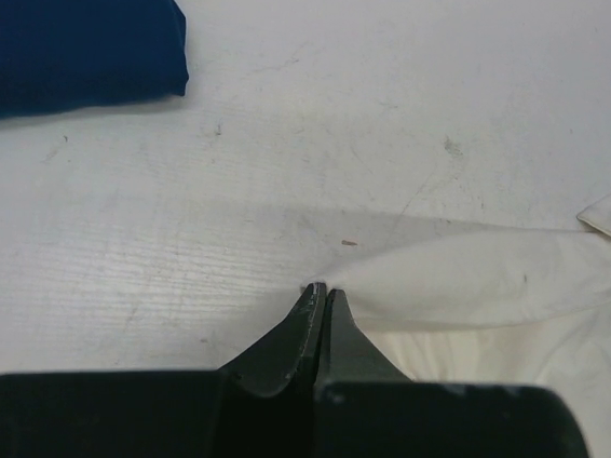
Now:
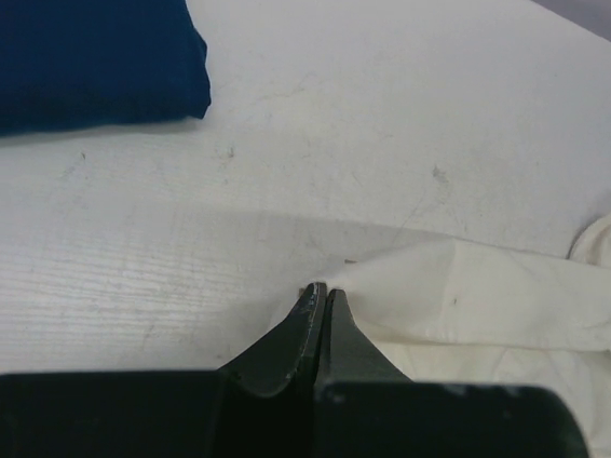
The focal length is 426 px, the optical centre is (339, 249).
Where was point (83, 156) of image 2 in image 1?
[65, 138]
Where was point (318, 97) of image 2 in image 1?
[314, 68]
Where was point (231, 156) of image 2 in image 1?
[218, 133]
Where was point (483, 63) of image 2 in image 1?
[506, 21]
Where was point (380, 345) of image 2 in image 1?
[379, 331]
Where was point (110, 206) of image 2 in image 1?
[93, 189]
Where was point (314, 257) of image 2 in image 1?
[308, 238]
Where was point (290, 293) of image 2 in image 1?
[283, 275]
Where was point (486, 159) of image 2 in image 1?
[508, 128]
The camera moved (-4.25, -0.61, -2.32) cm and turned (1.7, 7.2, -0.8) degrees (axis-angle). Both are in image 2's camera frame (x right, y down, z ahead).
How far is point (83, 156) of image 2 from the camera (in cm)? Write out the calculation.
In image 1: (65, 138)
Lens distortion: small
Without the rotation = (65, 138) rotated by (-1.7, -7.2, 0.8) degrees = (-13, 137)
Disparity in x = -13 - 83 = -96 px
Pixels from centre = -13 - 339 = -352 px
Depth = (focal length * move right - pixels from centre * move ahead) / disparity = (426 * (-4.25) - (-352) * (-2.32)) / (-96) = (-1810.5 - 816.64) / (-96) = -2627.14 / (-96) = 27.4 cm
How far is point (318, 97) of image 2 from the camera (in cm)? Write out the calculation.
In image 1: (314, 68)
Lens distortion: small
Without the rotation = (314, 68) rotated by (-1.7, -7.2, 0.8) degrees = (263, 79)
Disparity in x = 263 - 318 = -55 px
Pixels from centre = 263 - 339 = -76 px
Depth = (focal length * move right - pixels from centre * move ahead) / disparity = (426 * (-4.25) - (-76) * (-2.32)) / (-55) = (-1810.5 - 176.32) / (-55) = -1986.82 / (-55) = 36.1 cm
